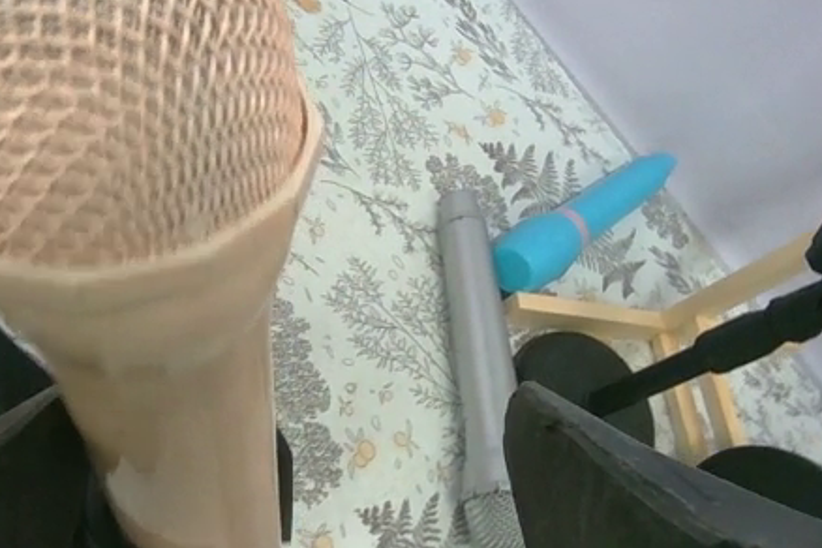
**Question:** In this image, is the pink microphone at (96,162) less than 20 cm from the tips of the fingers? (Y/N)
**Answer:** Y

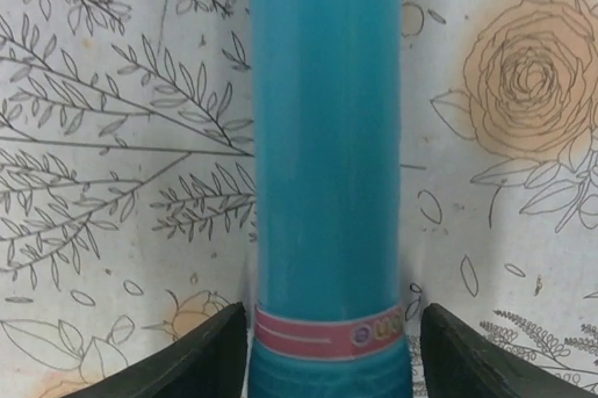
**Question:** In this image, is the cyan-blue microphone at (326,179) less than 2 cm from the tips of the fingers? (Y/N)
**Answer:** N

